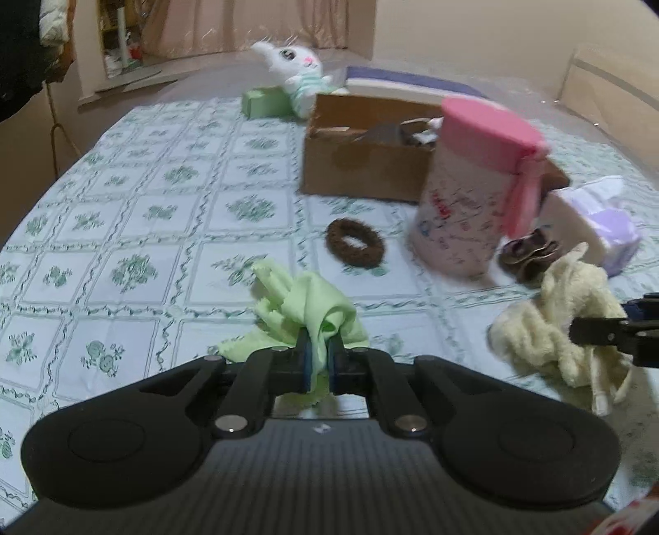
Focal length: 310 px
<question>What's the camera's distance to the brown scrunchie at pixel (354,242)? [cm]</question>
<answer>27.1 cm</answer>
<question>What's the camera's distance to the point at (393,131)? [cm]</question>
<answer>37.1 cm</answer>
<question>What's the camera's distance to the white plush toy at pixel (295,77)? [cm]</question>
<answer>45.3 cm</answer>
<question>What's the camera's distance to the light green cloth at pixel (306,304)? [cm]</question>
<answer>15.5 cm</answer>
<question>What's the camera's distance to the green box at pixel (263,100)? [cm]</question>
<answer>50.0 cm</answer>
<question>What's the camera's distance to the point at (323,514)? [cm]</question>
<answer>3.7 cm</answer>
